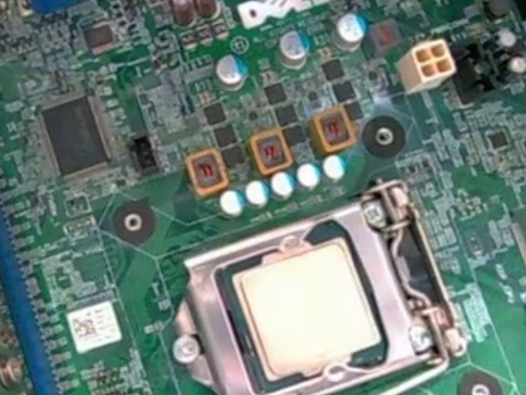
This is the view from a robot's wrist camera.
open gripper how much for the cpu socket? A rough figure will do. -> Around 46 millimeters.
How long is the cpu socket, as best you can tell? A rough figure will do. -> Around 75 millimeters.
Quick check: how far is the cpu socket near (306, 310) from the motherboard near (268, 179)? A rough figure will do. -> Around 37 millimeters.
